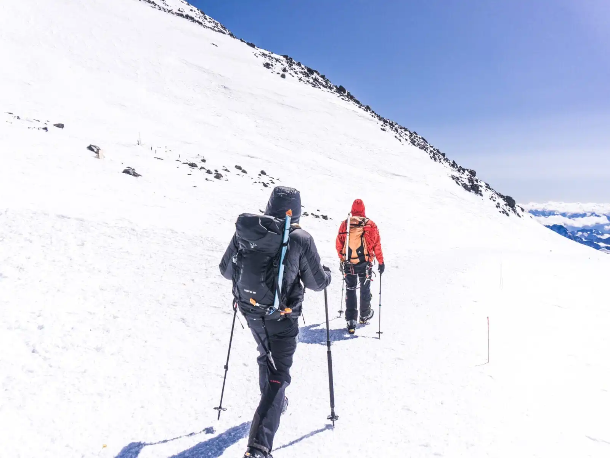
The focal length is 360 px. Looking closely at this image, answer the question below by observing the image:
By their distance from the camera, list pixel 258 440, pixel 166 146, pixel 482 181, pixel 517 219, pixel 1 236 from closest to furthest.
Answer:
pixel 258 440
pixel 1 236
pixel 166 146
pixel 517 219
pixel 482 181

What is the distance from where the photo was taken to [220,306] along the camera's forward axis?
821 centimetres

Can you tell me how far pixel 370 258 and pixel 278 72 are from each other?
2351 inches

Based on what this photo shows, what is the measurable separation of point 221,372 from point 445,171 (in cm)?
4794

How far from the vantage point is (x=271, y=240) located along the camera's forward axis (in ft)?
12.5

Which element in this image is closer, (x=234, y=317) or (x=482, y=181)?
(x=234, y=317)

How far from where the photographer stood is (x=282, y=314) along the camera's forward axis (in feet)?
13.4

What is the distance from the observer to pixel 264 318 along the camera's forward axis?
4.07m

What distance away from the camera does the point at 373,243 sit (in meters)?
8.08

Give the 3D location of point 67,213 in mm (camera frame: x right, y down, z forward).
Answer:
(-6277, -407, 9612)

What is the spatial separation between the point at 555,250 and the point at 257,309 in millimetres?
36856

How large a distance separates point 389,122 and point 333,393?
6444 cm

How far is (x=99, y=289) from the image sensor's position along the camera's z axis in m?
7.16

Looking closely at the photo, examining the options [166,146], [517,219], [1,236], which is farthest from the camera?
[517,219]

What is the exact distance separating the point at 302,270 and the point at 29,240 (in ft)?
22.5

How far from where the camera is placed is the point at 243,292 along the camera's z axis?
4.05 m

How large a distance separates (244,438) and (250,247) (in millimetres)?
2582

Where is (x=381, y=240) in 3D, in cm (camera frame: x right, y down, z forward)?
(428, 63, 2008)

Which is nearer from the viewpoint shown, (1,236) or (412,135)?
(1,236)

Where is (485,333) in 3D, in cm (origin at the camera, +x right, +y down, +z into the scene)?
(430, 249, 852)

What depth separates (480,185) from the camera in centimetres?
5386

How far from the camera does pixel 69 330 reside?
582 centimetres

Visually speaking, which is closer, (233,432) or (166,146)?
(233,432)
